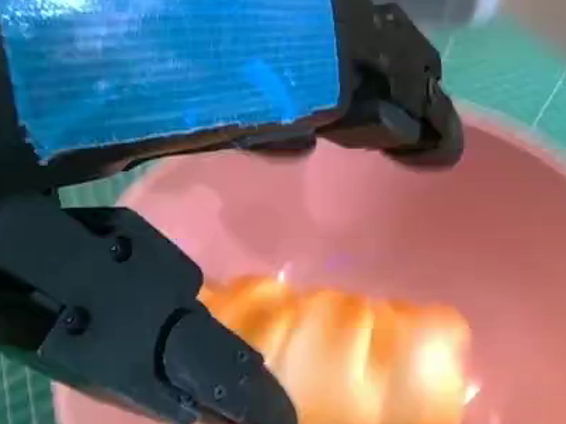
Now find how far the point at (499, 280) is from the point at (496, 70).
[A] 4.6 centimeters [B] 2.1 centimeters [C] 22.3 centimeters [D] 10.2 centimeters
C
Give the 3D distance separating the point at (417, 271) and the point at (325, 244).
[A] 4.8 centimeters [B] 2.3 centimeters
A
Checking: how far is the point at (555, 296) from my camera right now?
[A] 22.1 centimeters [B] 6.4 centimeters [C] 41.0 centimeters [D] 11.9 centimeters
A
What's the camera depth reading for the point at (496, 70)?
[A] 81.6 centimeters [B] 40.8 centimeters [C] 163.4 centimeters
B
Looking at this photo, what's the depth of the point at (325, 244)?
[A] 13.9 centimeters [B] 7.0 centimeters [C] 27.6 centimeters
C
Please compute the straight-line distance between the point at (555, 296) and the point at (183, 195).
[A] 15.8 centimeters [B] 7.4 centimeters
A
